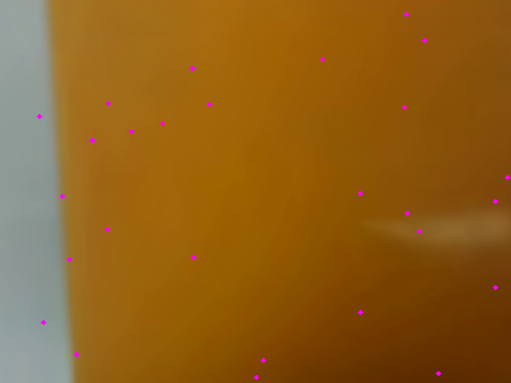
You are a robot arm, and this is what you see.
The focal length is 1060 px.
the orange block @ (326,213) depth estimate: 9 cm
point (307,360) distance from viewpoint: 10 cm
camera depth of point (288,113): 9 cm
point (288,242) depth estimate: 9 cm
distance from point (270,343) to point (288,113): 2 cm
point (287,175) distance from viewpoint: 9 cm
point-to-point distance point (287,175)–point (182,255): 1 cm
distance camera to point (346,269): 9 cm
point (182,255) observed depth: 9 cm
